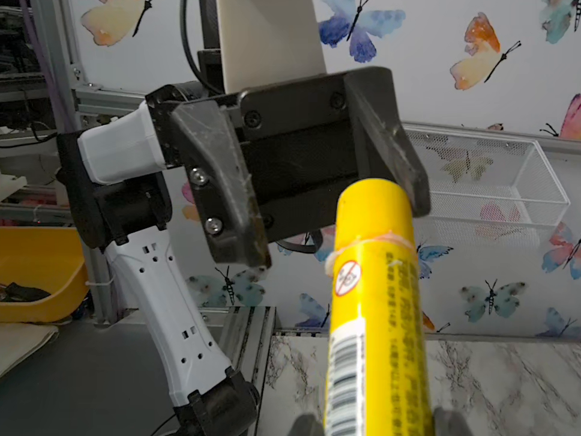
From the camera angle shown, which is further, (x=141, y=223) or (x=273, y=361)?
(x=273, y=361)

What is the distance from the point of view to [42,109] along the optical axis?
774 mm

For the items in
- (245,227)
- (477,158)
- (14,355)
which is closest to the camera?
(245,227)

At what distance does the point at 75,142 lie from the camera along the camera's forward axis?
0.472 metres

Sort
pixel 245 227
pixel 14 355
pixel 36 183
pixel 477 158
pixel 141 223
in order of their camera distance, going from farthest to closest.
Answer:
pixel 36 183
pixel 14 355
pixel 477 158
pixel 141 223
pixel 245 227

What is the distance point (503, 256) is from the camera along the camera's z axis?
0.765 m

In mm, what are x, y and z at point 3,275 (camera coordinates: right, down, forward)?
(-515, 98, 866)

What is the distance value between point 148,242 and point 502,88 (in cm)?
57.9

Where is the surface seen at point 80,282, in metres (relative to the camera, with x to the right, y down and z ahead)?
(-0.345, 0.101, 0.772)

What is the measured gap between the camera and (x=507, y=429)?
2.027 feet

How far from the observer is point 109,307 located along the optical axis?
0.800 meters

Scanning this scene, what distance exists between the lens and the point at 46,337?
754mm

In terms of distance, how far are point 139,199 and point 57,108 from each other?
0.230 meters

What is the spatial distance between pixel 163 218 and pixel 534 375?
2.306 ft

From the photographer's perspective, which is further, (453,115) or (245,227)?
(453,115)

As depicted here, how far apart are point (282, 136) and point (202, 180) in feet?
0.126

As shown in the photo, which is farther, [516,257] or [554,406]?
[516,257]

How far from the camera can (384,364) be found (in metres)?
0.080

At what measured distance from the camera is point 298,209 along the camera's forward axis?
0.626 ft

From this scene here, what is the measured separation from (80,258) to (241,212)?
0.832 metres

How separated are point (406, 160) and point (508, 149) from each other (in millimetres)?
582

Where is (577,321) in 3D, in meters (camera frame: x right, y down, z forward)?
(0.649, 0.220, 0.807)

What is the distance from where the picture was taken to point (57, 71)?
617 millimetres
